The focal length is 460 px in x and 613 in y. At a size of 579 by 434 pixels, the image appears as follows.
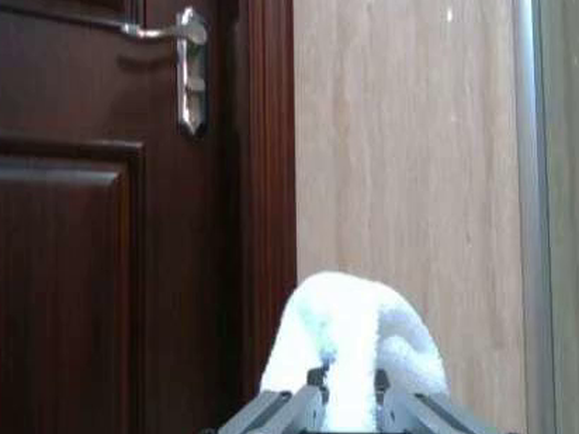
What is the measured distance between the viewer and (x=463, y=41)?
2.747 feet

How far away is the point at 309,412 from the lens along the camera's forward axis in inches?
6.48

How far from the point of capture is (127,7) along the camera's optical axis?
698 mm

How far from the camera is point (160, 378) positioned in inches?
27.08

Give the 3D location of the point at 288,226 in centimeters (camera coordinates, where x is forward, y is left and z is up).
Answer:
(64.7, 0.0, -1.0)

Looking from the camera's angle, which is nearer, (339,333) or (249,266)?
(339,333)

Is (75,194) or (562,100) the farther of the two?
(562,100)

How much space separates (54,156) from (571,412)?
958mm

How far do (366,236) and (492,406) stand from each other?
354 mm

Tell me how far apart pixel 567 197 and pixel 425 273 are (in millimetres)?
377

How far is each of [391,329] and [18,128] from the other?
597mm

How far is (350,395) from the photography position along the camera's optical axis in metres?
0.182

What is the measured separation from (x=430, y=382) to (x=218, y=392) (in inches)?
21.51

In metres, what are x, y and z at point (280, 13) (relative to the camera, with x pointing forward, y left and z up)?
(0.666, 0.012, 0.220)

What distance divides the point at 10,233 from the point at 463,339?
0.709 m

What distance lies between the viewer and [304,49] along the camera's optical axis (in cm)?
70.0

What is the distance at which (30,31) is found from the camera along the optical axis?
0.647 m

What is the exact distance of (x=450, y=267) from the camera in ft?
2.589

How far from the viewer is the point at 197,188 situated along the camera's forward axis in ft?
2.361

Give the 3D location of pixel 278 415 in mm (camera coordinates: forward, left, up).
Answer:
(157, 3, -51)

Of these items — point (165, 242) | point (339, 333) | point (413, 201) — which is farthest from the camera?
point (413, 201)

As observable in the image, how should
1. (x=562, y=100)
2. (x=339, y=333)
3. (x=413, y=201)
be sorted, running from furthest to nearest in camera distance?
1. (x=562, y=100)
2. (x=413, y=201)
3. (x=339, y=333)

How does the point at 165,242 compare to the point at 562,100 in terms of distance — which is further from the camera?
the point at 562,100
